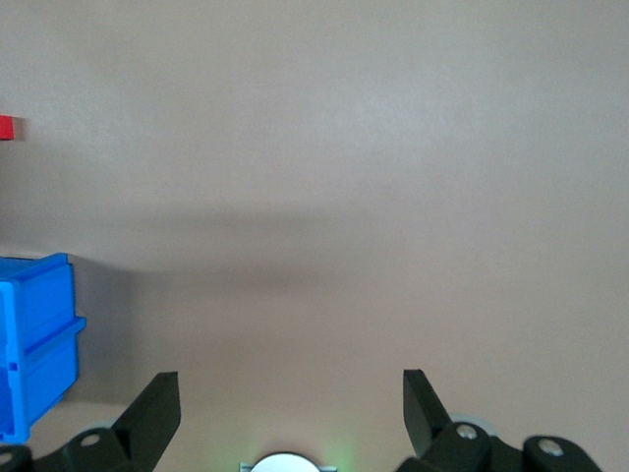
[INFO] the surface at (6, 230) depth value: 65.0 centimeters
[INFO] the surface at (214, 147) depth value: 60.7 centimeters
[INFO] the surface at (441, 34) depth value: 56.0 centimeters
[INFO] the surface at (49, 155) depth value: 62.2 centimeters
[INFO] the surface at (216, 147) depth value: 60.7 centimeters
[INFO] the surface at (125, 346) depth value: 68.5 centimeters
